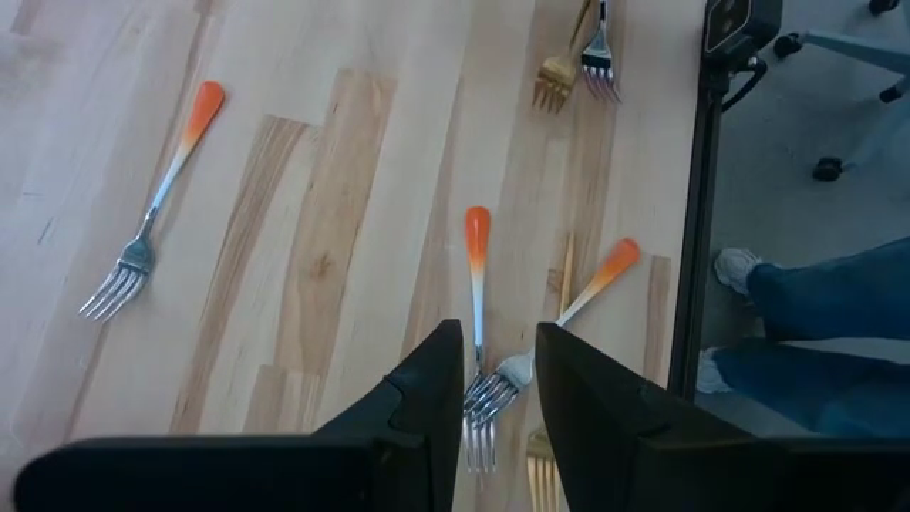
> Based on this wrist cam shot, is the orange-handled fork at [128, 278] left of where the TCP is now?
yes
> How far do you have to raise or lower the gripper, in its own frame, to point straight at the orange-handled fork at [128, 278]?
Down by 5.6 cm.
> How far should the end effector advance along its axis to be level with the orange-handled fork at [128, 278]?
About 17.6 cm.
